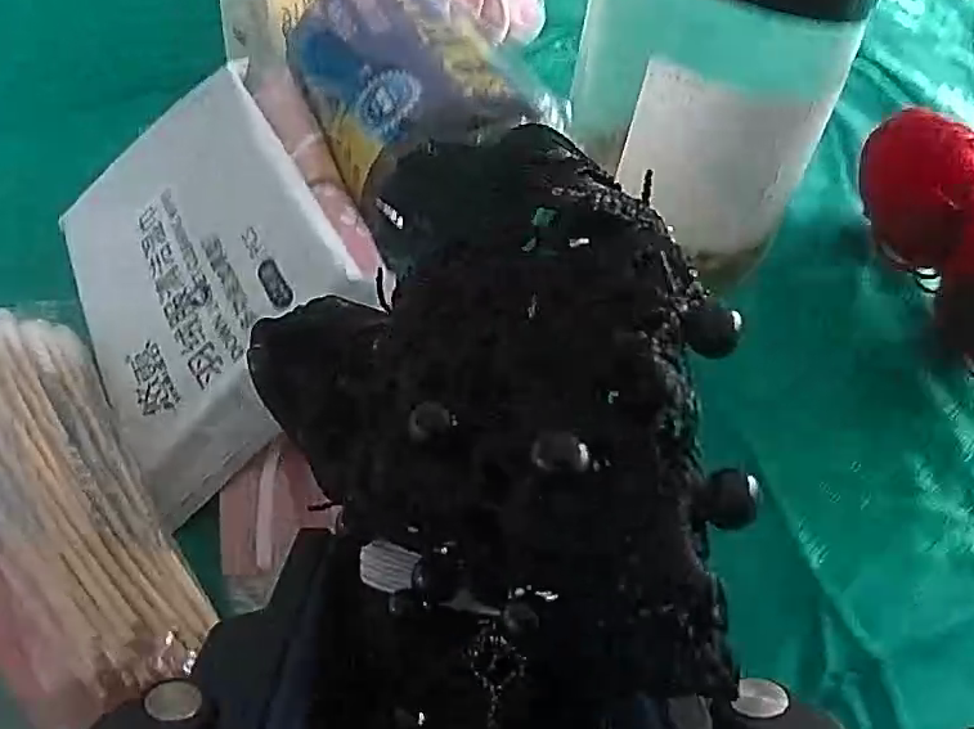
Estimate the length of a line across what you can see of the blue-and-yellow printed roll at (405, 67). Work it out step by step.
True span ≈ 6.1 cm
Edges: (311, 110), (485, 32)
Span in pixels = √((485 - 311)² + (110 - 32)²) = 191 px
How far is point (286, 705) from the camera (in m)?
0.079
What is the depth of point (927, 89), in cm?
38.0
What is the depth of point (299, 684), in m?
0.083
